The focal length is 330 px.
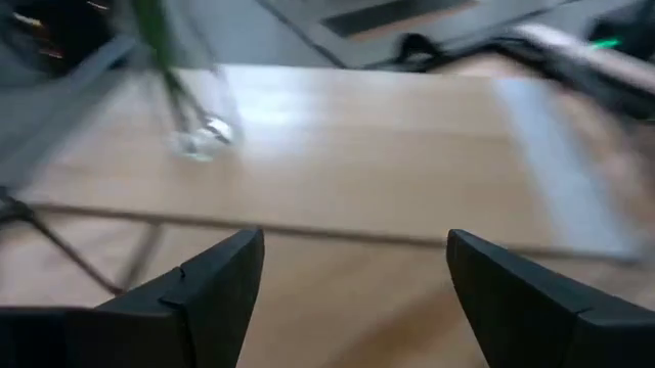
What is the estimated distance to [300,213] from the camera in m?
0.210

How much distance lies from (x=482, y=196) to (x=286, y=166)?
0.447 feet

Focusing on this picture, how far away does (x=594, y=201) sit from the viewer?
0.215 meters

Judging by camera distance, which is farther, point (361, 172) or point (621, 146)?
point (621, 146)

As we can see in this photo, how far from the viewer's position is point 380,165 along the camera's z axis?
24.0 cm

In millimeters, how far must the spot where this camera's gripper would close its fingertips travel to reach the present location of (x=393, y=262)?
259

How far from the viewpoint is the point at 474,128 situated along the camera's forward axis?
0.880 ft

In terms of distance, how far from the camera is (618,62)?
0.616 metres

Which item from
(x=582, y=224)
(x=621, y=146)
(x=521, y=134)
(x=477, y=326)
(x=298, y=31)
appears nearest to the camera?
(x=477, y=326)

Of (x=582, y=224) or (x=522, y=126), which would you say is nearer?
(x=582, y=224)

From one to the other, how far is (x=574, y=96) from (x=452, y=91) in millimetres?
401

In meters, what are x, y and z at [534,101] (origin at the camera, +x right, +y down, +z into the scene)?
(0.183, -0.076, 0.292)

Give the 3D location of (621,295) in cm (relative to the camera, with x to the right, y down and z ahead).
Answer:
(29.1, 10.9, 32.6)

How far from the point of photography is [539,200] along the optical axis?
216 mm

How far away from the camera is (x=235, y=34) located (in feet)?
9.008

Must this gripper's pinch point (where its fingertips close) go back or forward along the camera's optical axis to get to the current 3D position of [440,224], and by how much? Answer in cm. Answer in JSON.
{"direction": "forward", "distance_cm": 9.4}

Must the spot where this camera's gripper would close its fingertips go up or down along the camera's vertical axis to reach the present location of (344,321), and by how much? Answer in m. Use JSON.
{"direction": "down", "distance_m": 0.108}

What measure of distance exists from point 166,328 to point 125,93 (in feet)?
1.029

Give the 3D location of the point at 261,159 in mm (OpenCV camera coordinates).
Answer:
(-50, -20, 245)

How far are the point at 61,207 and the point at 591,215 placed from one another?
34.2cm

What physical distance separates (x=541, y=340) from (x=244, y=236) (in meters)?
0.075

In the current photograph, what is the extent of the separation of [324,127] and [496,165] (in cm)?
13.4

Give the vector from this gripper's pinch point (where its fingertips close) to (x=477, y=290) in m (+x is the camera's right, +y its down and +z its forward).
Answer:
(0.030, 0.009, -0.021)

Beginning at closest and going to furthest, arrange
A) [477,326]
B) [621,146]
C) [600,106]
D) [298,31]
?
[477,326] < [621,146] < [600,106] < [298,31]

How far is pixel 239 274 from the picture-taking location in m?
0.084

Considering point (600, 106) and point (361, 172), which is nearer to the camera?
point (361, 172)

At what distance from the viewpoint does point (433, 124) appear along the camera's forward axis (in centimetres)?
27.2
